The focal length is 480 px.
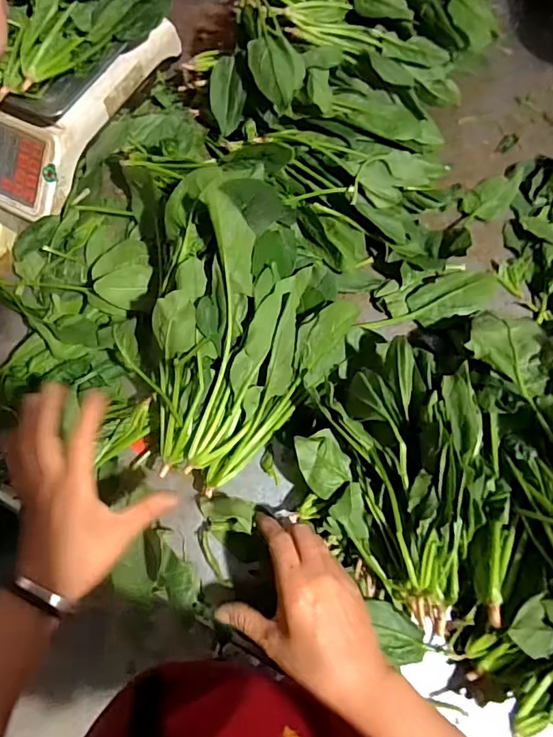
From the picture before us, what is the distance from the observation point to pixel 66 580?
13.65 inches

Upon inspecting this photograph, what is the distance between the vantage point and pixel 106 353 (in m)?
0.469

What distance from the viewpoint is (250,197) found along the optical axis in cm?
47.4

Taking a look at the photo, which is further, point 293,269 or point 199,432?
point 293,269

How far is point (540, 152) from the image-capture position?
64.4 centimetres

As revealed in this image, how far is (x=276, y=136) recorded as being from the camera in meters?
0.541

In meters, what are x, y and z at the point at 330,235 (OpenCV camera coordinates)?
(0.061, -0.154, 0.548)

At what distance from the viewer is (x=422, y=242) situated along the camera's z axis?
0.575 metres

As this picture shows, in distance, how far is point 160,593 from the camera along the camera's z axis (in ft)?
1.390

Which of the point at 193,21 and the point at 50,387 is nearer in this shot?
the point at 50,387

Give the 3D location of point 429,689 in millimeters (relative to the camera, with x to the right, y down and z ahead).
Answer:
(122, 261, 428)

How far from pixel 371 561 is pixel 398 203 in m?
0.381

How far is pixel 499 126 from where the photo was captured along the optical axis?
2.154 feet

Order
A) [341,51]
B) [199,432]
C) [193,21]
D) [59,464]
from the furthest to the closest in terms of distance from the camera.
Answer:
[193,21], [341,51], [199,432], [59,464]

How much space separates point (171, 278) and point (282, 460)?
20.6cm

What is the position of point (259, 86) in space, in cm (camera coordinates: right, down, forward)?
(-2.0, -31.8, 51.9)

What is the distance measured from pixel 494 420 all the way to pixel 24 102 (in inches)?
21.61

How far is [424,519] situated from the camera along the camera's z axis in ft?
1.324

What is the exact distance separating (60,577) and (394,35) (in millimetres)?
654

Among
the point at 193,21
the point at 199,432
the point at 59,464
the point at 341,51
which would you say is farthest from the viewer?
the point at 193,21

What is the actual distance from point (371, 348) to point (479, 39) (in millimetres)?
382

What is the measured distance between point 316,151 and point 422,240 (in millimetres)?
163
